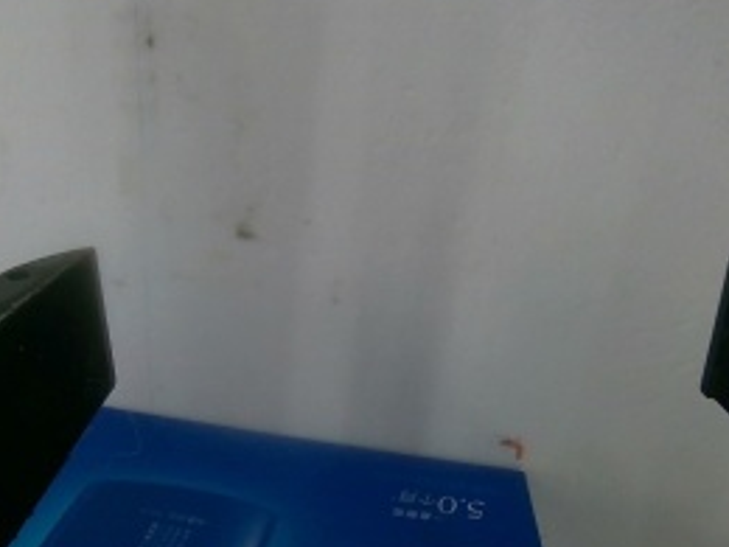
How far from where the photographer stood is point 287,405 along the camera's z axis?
25.2 centimetres

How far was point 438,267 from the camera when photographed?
0.745 ft

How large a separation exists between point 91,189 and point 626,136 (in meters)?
0.196

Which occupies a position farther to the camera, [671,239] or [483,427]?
[483,427]

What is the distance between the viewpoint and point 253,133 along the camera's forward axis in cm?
21.8

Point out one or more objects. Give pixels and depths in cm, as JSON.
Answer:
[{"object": "blue box", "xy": [284, 514], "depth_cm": 21.0}]

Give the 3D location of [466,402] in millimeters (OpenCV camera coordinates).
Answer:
(40, 51, 244)

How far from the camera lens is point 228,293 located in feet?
0.782

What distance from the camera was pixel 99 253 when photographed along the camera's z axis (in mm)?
238

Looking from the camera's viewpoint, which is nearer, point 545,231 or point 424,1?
point 424,1

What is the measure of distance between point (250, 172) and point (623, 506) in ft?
0.652

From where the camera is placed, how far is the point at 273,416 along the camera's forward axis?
0.254 metres

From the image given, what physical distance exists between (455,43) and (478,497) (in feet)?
0.535

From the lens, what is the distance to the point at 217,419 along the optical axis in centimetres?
25.7

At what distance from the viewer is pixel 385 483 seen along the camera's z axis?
0.761 ft

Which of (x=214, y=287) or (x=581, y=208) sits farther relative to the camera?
(x=214, y=287)

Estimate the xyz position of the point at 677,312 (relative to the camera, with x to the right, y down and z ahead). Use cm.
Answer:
(11.3, 1.4, 22.4)
